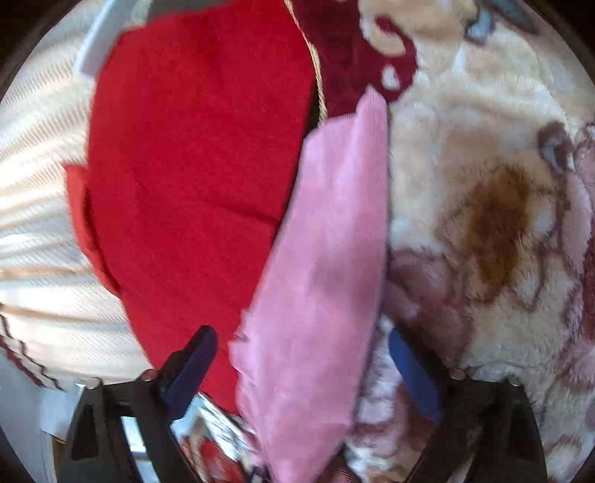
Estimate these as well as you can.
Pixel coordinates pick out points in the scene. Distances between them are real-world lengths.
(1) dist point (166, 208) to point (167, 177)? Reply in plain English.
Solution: It's about 2.6 inches.
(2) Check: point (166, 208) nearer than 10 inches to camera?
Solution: no
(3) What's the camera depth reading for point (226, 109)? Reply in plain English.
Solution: I'd say 10.5 inches.
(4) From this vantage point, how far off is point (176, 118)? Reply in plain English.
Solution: Maybe 11.4 inches.
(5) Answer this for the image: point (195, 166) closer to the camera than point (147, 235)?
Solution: yes
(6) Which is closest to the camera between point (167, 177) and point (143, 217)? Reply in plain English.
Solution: Point (167, 177), it seems.
